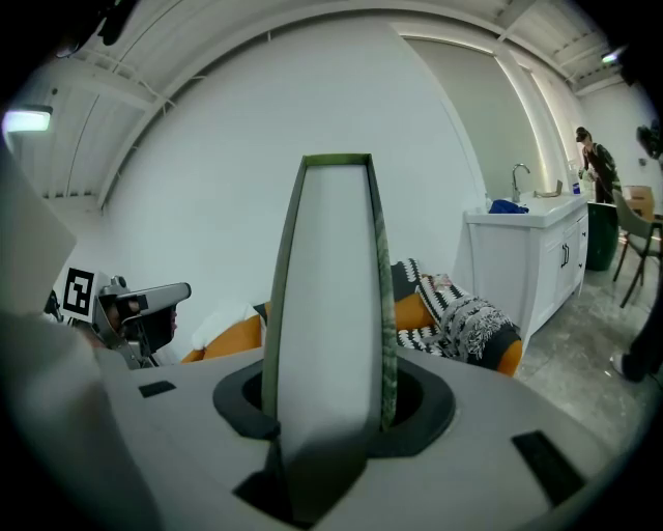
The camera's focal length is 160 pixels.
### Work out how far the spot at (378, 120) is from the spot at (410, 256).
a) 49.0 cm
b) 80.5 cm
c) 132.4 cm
b

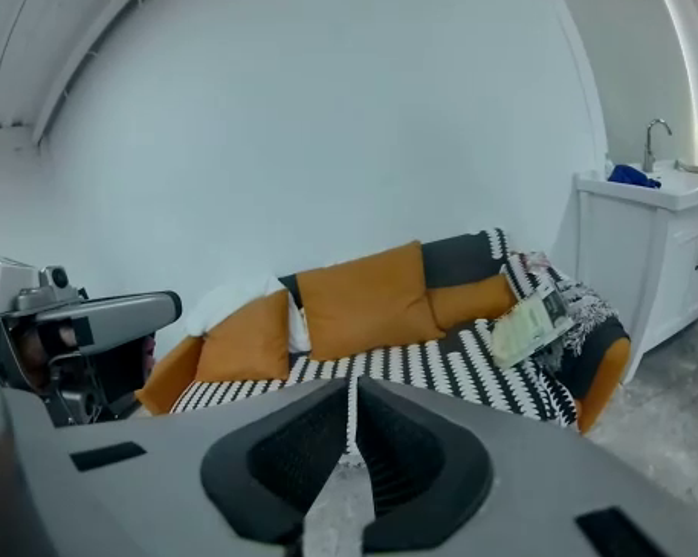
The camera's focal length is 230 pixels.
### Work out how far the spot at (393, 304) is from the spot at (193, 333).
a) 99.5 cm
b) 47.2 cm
a

